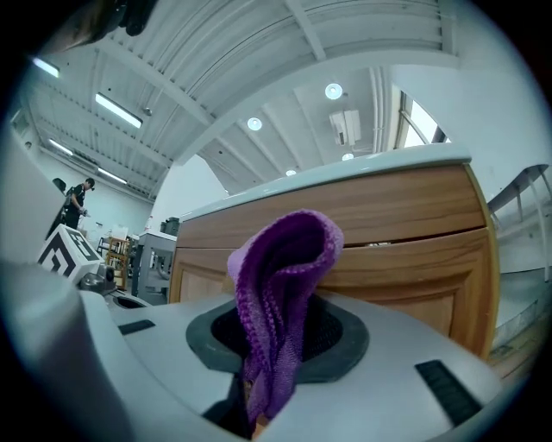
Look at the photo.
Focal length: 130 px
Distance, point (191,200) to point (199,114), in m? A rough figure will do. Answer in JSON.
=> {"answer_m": 2.35}
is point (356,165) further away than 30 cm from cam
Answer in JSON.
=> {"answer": false}
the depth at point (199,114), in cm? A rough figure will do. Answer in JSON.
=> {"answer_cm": 152}
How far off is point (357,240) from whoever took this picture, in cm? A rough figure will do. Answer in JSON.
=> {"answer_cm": 11}
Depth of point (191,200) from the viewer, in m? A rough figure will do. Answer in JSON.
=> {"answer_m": 3.22}
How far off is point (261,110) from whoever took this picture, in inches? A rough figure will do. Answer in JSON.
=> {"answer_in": 129}
